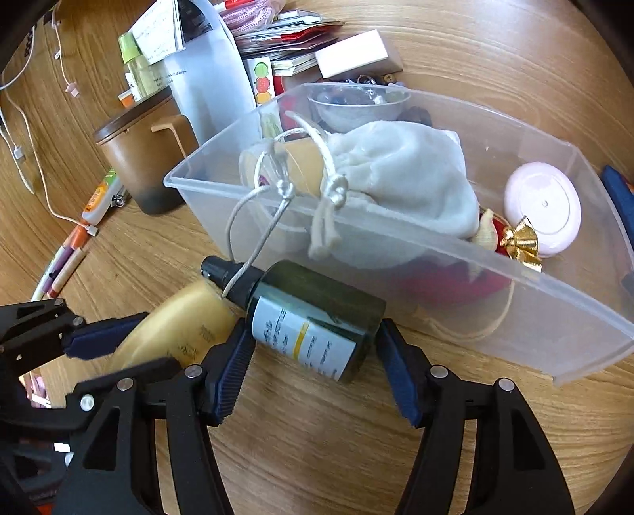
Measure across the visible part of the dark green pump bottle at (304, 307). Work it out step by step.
True size ≈ 3.7 cm
Opposite edges: (284, 354), (319, 274)
Apparent size = √((319 − 284)² + (354 − 274)²) = 87 px
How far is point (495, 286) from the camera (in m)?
0.060
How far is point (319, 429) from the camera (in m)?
0.099
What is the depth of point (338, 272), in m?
0.105
